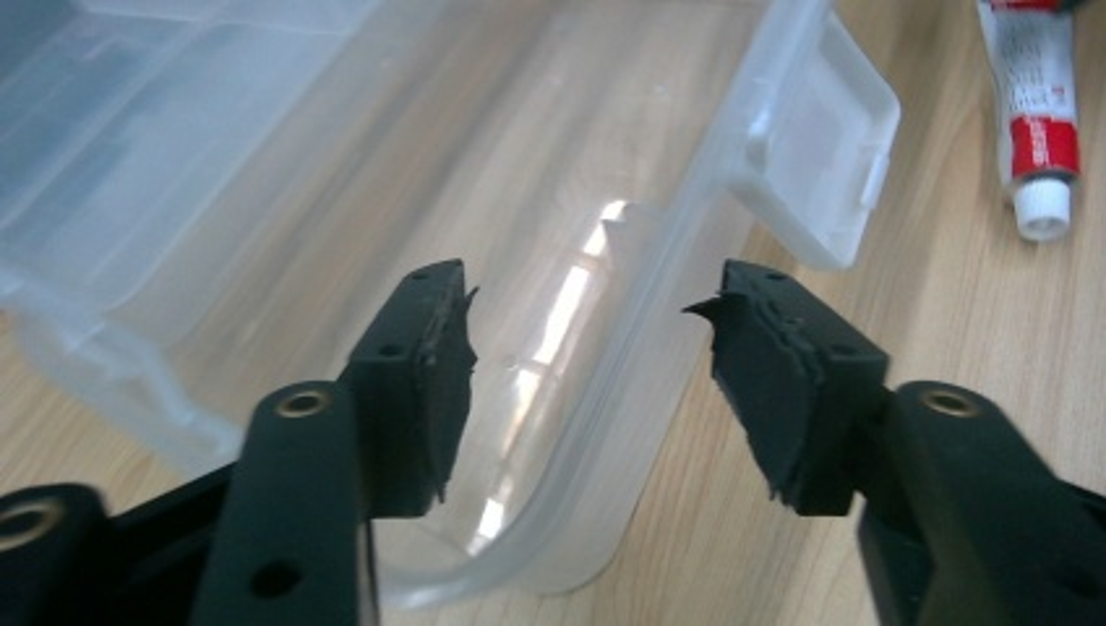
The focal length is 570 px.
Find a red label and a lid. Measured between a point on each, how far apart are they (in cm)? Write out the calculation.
Red label: at (1047, 136), depth ≈ 20.3 cm
Lid: at (1042, 196), depth ≈ 19.7 cm
Difference across the image ≈ 2.4 cm
Depth difference = 20.3 - 19.7 = 0.6 cm
Straight-line distance = √(difference across the image² + depth difference²) = √(2.4² + 0.6²) = 2.5 cm
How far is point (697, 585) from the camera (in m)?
0.181
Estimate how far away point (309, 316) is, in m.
0.278
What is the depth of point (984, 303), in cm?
19.9
